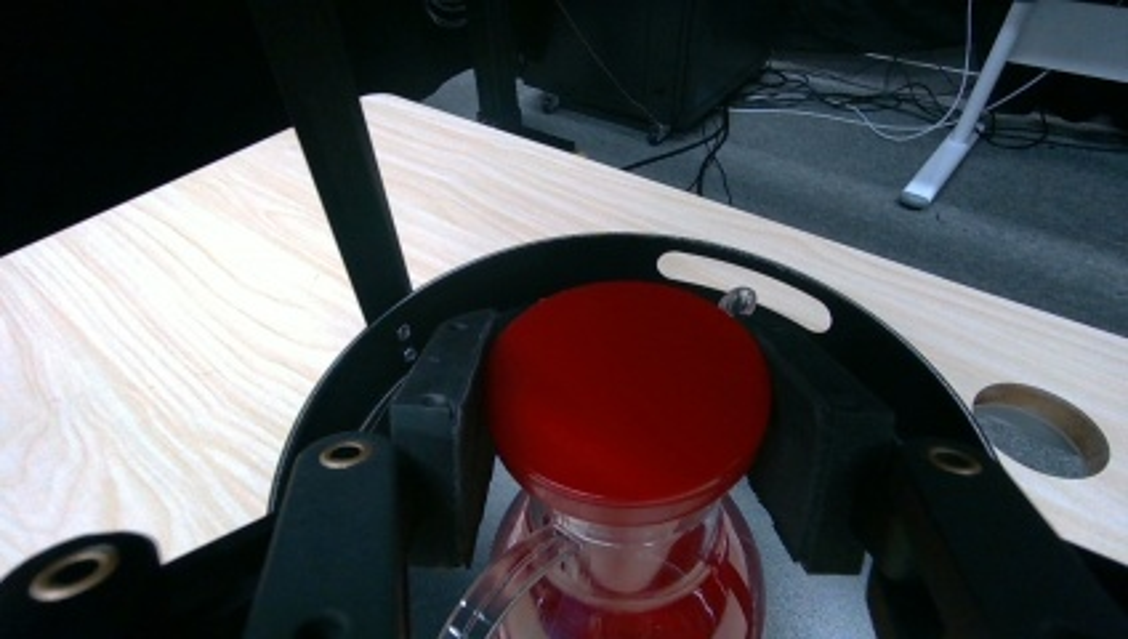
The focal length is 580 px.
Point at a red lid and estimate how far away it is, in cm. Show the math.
Location: (629, 392)
Endpoints: (488, 403), (767, 403)
Apparent size = 767 - 488 = 279 px
Actual size ~ 3.9 cm
Depth = focal length * actual size / apparent size = 580 * 3.9 / 279 = 8.1 cm
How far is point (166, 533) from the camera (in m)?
0.23
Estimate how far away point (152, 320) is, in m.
0.33
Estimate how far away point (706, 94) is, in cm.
169.1
